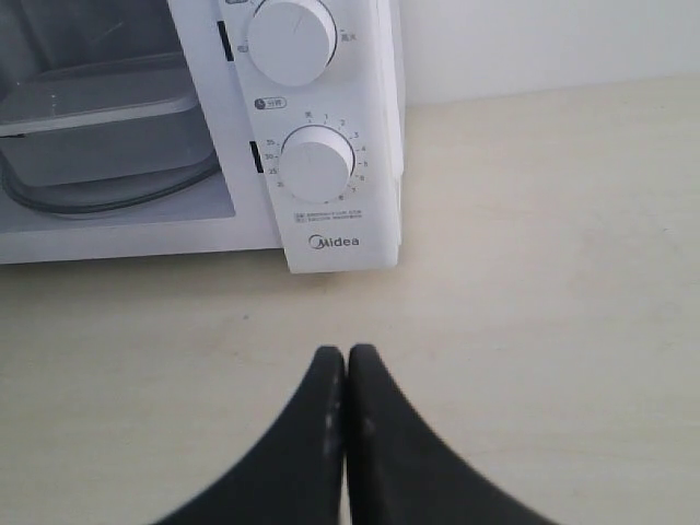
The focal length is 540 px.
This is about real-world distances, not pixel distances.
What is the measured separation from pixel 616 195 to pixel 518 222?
0.089 meters

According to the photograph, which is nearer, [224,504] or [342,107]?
[224,504]

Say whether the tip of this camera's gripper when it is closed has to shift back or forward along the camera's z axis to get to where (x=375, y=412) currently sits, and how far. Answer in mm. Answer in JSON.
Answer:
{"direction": "back", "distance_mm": 33}

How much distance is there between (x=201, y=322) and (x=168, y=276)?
7.4 centimetres

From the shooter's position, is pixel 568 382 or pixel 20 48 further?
pixel 20 48

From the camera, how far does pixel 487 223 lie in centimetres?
45.3

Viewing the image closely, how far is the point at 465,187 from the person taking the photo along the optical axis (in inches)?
19.82

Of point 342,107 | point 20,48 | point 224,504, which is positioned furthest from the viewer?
point 20,48

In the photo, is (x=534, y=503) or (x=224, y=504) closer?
(x=224, y=504)

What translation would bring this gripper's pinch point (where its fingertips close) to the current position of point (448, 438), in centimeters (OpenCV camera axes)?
(5.6, 7.7, 17.8)

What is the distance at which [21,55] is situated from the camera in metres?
0.610

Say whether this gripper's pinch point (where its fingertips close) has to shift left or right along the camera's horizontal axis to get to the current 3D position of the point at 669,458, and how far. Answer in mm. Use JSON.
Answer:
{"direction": "right", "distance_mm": 161}

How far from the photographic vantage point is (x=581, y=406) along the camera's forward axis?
11.90 inches

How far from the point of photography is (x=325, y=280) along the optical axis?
42.2cm

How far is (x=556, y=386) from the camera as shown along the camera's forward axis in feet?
1.034

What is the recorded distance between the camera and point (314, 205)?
35.9 cm

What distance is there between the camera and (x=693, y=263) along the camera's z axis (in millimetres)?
381

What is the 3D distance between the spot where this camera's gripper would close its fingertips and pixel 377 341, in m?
0.246

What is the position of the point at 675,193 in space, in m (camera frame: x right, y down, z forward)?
(0.270, -0.039, 0.449)

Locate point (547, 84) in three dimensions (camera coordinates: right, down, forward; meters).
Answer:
(0.236, -0.185, 0.645)

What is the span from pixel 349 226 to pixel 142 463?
19.0 centimetres

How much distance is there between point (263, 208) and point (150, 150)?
142 millimetres

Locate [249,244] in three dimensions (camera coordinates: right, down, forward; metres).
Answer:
(-0.079, 0.003, 0.433)

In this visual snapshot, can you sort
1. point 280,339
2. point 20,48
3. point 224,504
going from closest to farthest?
point 224,504 < point 280,339 < point 20,48

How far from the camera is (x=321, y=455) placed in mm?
75

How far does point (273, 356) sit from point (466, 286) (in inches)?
5.79

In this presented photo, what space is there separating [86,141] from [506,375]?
39.0cm
